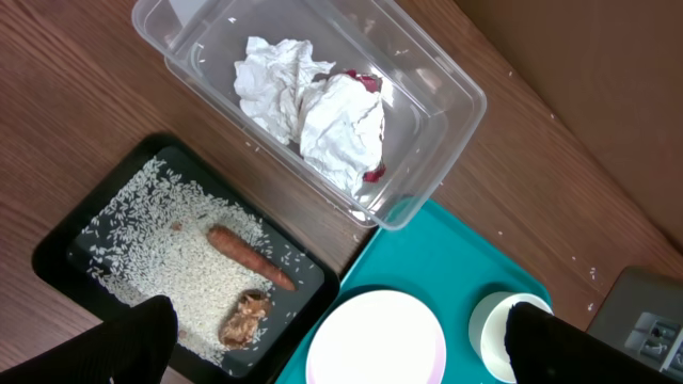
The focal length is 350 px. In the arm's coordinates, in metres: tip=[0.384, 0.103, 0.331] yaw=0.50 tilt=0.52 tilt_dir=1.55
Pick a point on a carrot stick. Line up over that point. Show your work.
Carrot stick: at (226, 241)
Going straight down, the gripper lands at: (266, 218)
Offset right in the picture ≈ -0.044 m
Offset up in the picture ≈ -0.023 m
Picture right, in the arm's axes = (cos(yaw), sin(yaw)) = (cos(0.50), sin(0.50)) = (0.878, 0.479)
Picture up, in the arm's axes = (-sin(yaw), cos(yaw)) = (-0.479, 0.878)
Move = offset right × picture right + offset up × picture up = -0.044 × (0.878, 0.479) + (-0.023) × (-0.479, 0.878) = (-0.028, -0.041) m
Goal = tip + move = (0.384, 0.103) + (-0.028, -0.041) = (0.356, 0.062) m
Distance to move = √((-0.028)² + (-0.041)²) = 0.050 m
Already lined up (within 0.02 m)? 0.050 ≥ 0.02, so no
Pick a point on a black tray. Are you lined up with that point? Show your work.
Black tray: at (60, 255)
Going straight down, the gripper lands at: (266, 218)
Offset right in the picture ≈ -0.213 m
Offset up in the picture ≈ -0.036 m
Picture right, in the arm's axes = (cos(yaw), sin(yaw)) = (cos(0.50), sin(0.50)) = (0.878, 0.479)
Picture up, in the arm's axes = (-sin(yaw), cos(yaw)) = (-0.479, 0.878)
Move = offset right × picture right + offset up × picture up = -0.213 × (0.878, 0.479) + (-0.036) × (-0.479, 0.878) = (-0.170, -0.134) m
Goal = tip + move = (0.384, 0.103) + (-0.170, -0.134) = (0.214, -0.031) m
Distance to move = √((-0.170)² + (-0.134)²) = 0.216 m
Lined up (within 0.02 m)? 0.216 ≥ 0.02, so no
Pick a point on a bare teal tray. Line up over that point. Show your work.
Bare teal tray: at (430, 260)
Going straight down, the gripper lands at: (266, 218)
Offset right in the picture ≈ 0.219 m
Offset up in the picture ≈ -0.060 m
Picture right, in the arm's axes = (cos(yaw), sin(yaw)) = (cos(0.50), sin(0.50)) = (0.878, 0.479)
Picture up, in the arm's axes = (-sin(yaw), cos(yaw)) = (-0.479, 0.878)
Move = offset right × picture right + offset up × picture up = 0.219 × (0.878, 0.479) + (-0.060) × (-0.479, 0.878) = (0.221, 0.052) m
Goal = tip + move = (0.384, 0.103) + (0.221, 0.052) = (0.605, 0.155) m
Distance to move = √(0.221² + 0.052²) = 0.227 m
Already lined up (within 0.02 m)? 0.227 ≥ 0.02, so no
